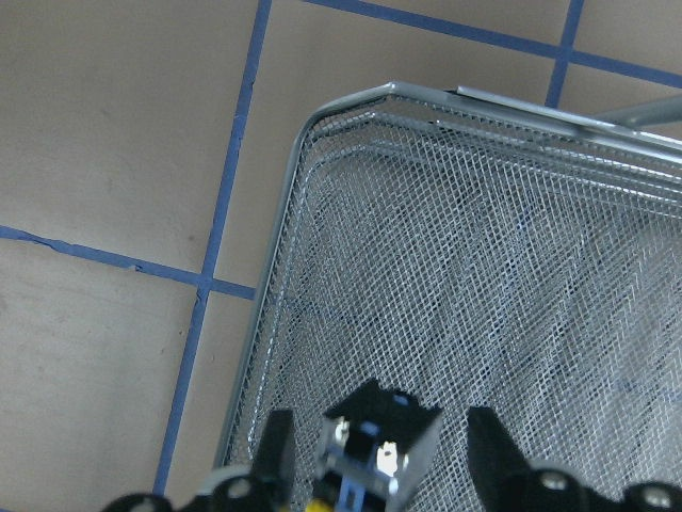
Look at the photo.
Question: How far does pixel (485, 363) lie from the point of view of this shot?
A. 129 cm B. 69 cm C. 37 cm
Answer: C. 37 cm

Question: distance camera pixel (654, 319)
A. 38 cm B. 65 cm
Answer: A. 38 cm

Question: Quick sanity check: pixel (356, 79) more than 80 cm out from the camera?
A. Yes B. No
Answer: B. No

Question: how far away is pixel (654, 319) from pixel (603, 108)
A. 52 cm B. 17 cm C. 29 cm D. 9 cm
Answer: B. 17 cm

Question: Work out how far pixel (303, 363) is from pixel (102, 227).
A. 20 cm B. 11 cm
Answer: A. 20 cm

Question: what depth is pixel (303, 363) at
A. 39 cm B. 75 cm
Answer: A. 39 cm

Question: For this image, determine the depth of pixel (102, 227).
A. 12 cm B. 22 cm C. 40 cm
Answer: C. 40 cm

